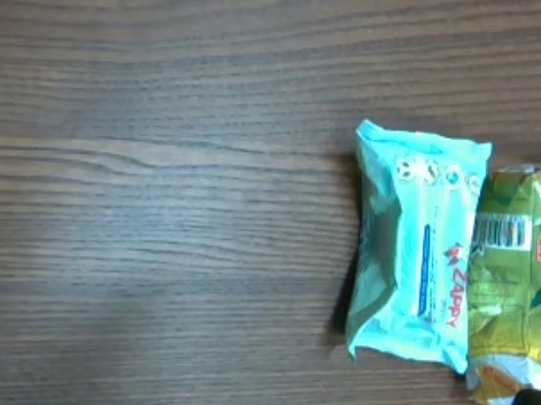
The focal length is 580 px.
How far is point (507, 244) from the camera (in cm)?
32.1
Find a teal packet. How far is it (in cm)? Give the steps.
Pixel: (423, 169)
Opposite edges: (400, 356), (424, 133)
Apparent span = √((424 - 400)² + (356 - 133)²) = 224 px
Actual span ≈ 11.9 cm
Depth = focal length × actual span / apparent span = 580 × 11.9 / 224 = 30.8 cm
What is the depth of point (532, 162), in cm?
35.8
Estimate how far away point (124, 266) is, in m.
0.296
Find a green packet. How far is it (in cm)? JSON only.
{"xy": [538, 258], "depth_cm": 31.5}
